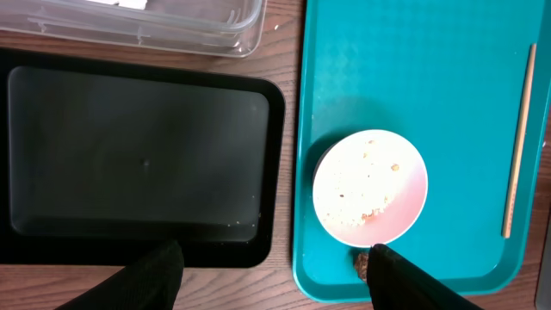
So in this shot, is the teal tray at pixel (x=414, y=63) right or left of the black tray at pixel (x=144, y=149)?
right
The small brown food scrap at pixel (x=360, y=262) stays where it is. Does the black tray at pixel (x=144, y=149) need to be moved left or right to reach it?
right
Looking from the teal tray at pixel (x=414, y=63) in the image, is the black tray at pixel (x=144, y=149) up or down?
down
The teal tray at pixel (x=414, y=63) remains still. In the picture, must the small brown food scrap travel down or up to get to it?
up
